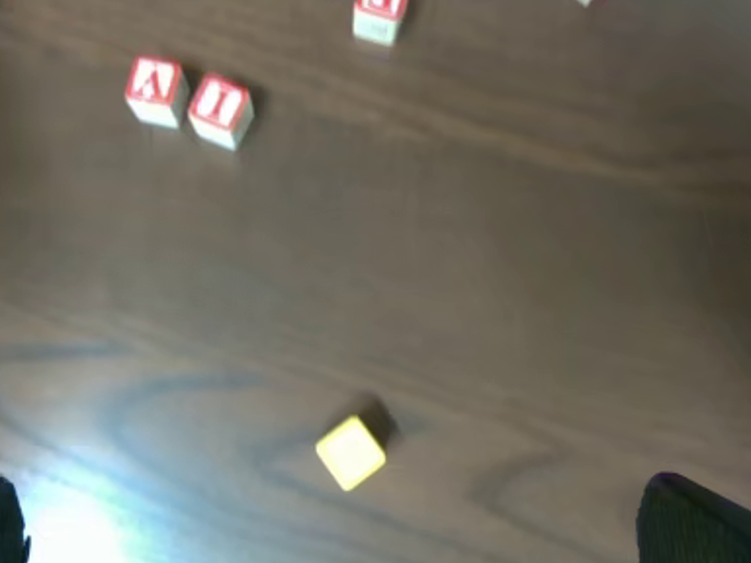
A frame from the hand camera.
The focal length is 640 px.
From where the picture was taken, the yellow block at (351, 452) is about 0.36 metres away.
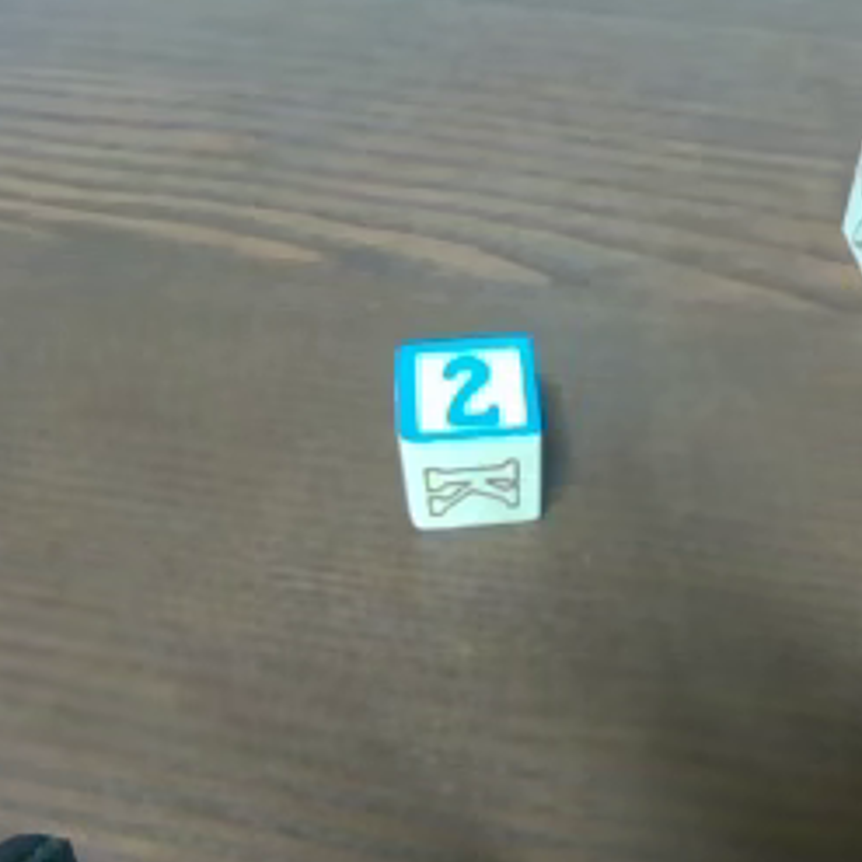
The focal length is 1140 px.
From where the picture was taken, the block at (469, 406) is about 0.24 metres away.
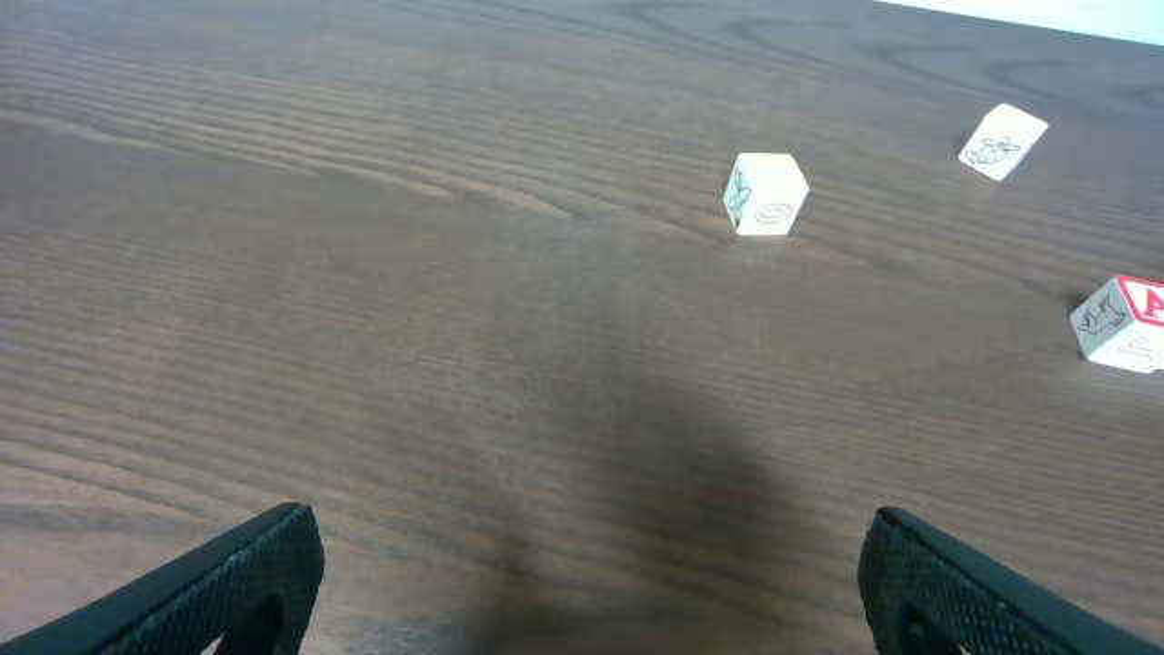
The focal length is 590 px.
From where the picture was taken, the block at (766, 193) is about 0.29 metres away.
